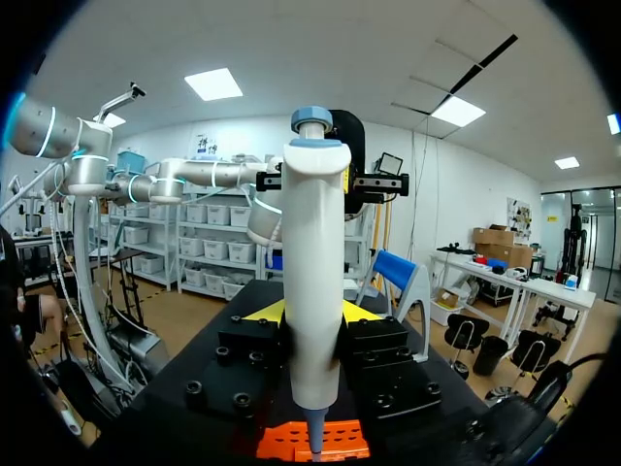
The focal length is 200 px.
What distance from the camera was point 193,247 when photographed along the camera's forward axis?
7.181 ft

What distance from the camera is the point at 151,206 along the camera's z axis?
2.182 metres

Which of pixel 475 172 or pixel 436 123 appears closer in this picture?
pixel 436 123

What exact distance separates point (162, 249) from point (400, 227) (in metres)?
3.390

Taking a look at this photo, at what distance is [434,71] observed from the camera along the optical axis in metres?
1.297

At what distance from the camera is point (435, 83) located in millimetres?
1486

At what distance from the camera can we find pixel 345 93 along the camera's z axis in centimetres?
205.2

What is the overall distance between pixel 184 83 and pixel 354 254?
3.163 metres

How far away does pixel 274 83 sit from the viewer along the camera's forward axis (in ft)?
6.230

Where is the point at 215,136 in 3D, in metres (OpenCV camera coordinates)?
(-1.535, -1.407, 2.692)

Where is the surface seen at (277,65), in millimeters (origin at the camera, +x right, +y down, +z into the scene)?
(-383, -1637, 1574)

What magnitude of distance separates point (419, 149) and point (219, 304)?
356.1 cm

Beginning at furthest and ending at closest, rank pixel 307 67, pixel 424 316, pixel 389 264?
1. pixel 307 67
2. pixel 389 264
3. pixel 424 316

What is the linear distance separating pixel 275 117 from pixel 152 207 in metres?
2.199

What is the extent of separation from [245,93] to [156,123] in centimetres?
197.6

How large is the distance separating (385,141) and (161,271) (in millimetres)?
3958

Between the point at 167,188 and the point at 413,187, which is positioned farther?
the point at 413,187

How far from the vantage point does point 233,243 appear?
2252 mm

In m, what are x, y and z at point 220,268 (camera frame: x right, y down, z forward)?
(-1.255, 0.552, 2.493)

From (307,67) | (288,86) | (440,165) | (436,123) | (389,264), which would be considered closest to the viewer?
(389,264)

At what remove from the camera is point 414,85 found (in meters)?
1.632

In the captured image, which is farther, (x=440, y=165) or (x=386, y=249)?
(x=440, y=165)

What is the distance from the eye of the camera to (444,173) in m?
2.746
